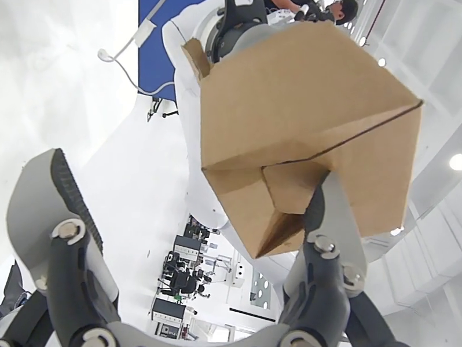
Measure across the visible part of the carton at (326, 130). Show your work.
Real span ≈ 8.3 cm
Edges: (200, 155), (421, 113)
Apparent span = √((421 - 200)² + (155 - 113)²) = 225 px
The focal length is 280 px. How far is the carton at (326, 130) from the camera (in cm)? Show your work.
Depth = focal length · real span / apparent span = 280 · 8.3 / 225 = 10.3 cm
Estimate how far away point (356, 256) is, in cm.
8.6
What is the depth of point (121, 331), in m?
0.06
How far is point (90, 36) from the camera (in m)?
0.41
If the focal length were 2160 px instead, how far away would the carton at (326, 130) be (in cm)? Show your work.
Depth = focal length · real span / apparent span = 2160 · 8.3 / 225 = 79.7 cm
